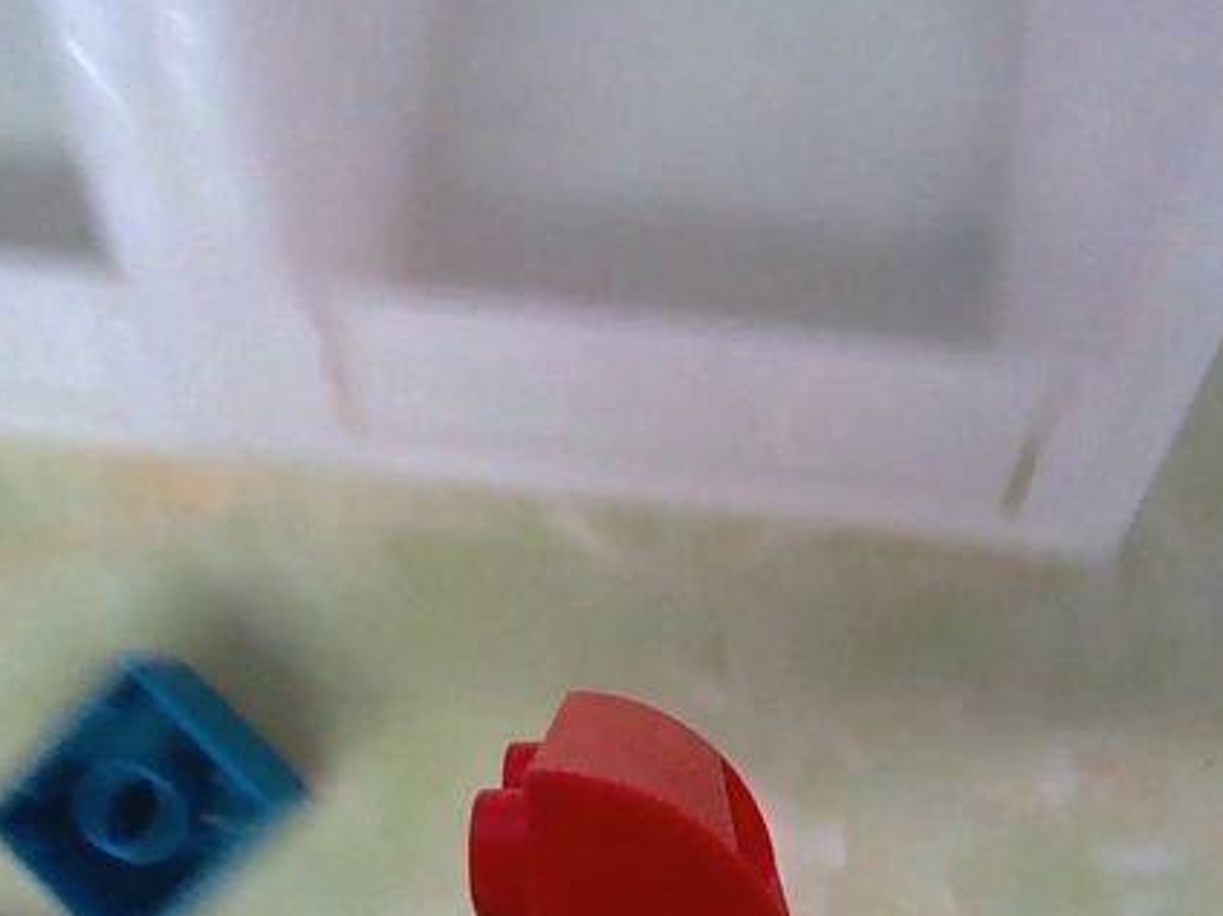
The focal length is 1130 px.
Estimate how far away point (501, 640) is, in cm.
18.3
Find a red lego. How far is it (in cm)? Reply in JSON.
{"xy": [660, 865], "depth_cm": 7.4}
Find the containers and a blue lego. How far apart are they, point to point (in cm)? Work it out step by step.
Containers: pixel (675, 385), depth ≈ 14.2 cm
Blue lego: pixel (143, 801), depth ≈ 16.5 cm
Gap in the image plane ≈ 9.6 cm
Depth gap = 16.5 − 14.2 = 2.3 cm
Distance = √(gap in the image plane² + depth gap²) = √(9.6² + 2.3²) = 9.9 cm
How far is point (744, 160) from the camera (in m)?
0.187
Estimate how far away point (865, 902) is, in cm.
17.6
